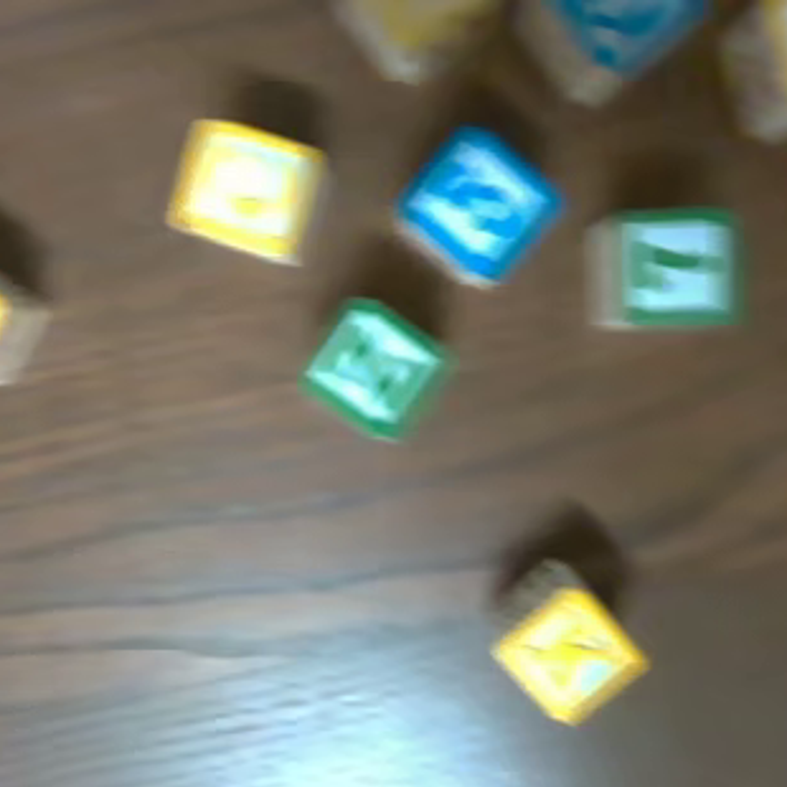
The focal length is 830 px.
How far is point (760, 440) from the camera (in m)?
0.258
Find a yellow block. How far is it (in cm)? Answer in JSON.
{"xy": [567, 656], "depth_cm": 23.6}
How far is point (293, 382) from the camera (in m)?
0.259
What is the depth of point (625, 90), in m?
0.246
